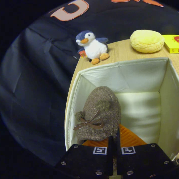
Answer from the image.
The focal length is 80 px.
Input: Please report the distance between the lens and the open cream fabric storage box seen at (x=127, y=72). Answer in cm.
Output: 15.5 centimeters
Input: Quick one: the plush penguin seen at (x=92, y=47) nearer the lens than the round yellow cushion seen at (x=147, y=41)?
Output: no
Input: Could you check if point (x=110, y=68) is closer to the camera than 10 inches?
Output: yes
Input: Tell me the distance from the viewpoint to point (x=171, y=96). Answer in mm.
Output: 91 millimeters
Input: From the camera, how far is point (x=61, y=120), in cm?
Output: 74.9 centimeters
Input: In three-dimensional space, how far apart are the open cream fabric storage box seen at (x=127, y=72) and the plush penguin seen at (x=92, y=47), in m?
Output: 0.312 meters
